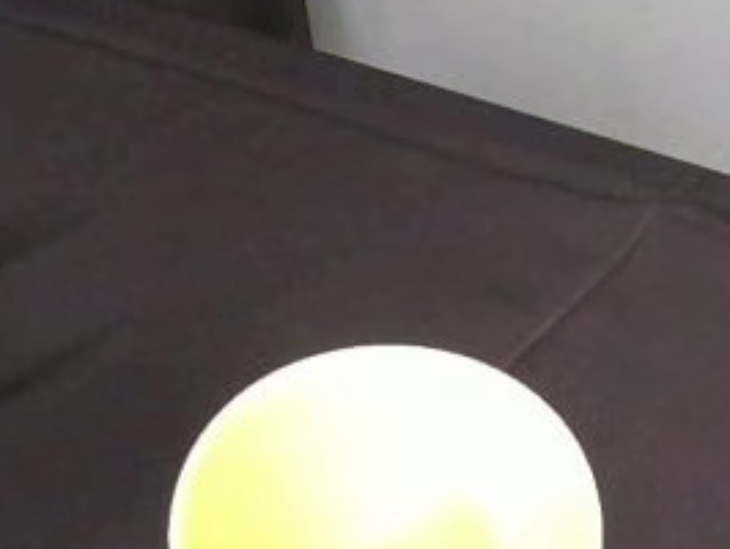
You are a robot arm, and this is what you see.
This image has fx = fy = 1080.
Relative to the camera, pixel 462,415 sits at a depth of 16.7 cm.
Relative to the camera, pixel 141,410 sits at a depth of 40.6 cm.
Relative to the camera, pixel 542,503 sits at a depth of 16.4 cm.
